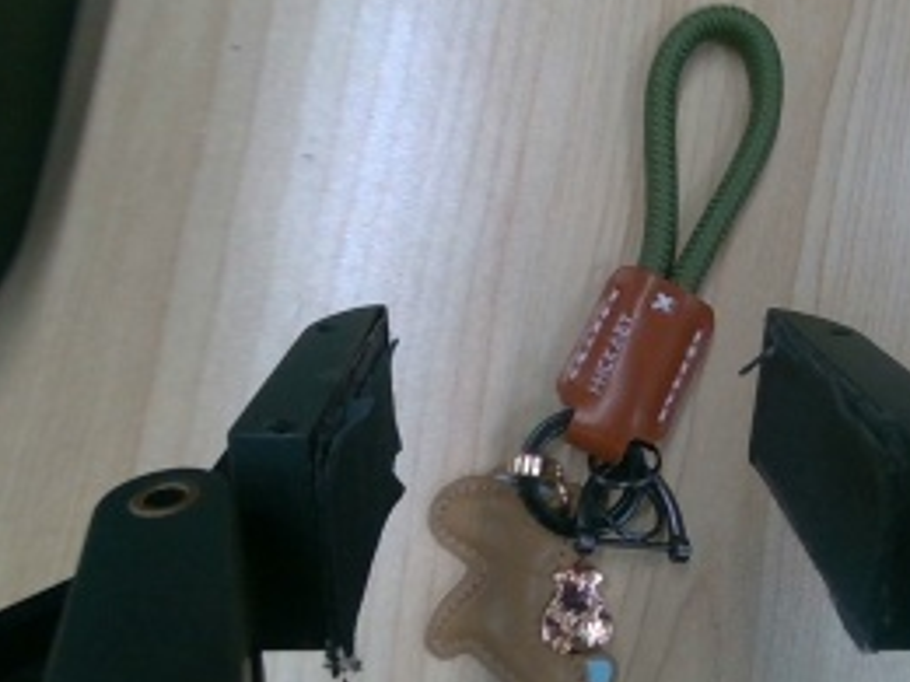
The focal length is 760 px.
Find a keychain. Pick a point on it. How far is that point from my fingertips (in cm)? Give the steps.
Where the fingertips would meet: at (562, 345), depth ≈ 10.8 cm
Keychain: at (526, 522), depth ≈ 16.6 cm
Ahead = object depth - fingertip depth = 16.6 - 10.8 = 5.8 cm
Right of the fingertips ≈ -0.5 cm
Down from the fingertips ≈ 3.6 cm
Total distance = sqrt(ahead^2 + right^2 + down^2) = sqrt(5.8^2 + (-0.5)^2 + 3.6^2) = 6.8 cm
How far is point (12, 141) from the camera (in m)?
0.164
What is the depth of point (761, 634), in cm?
16.9
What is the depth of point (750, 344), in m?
0.173
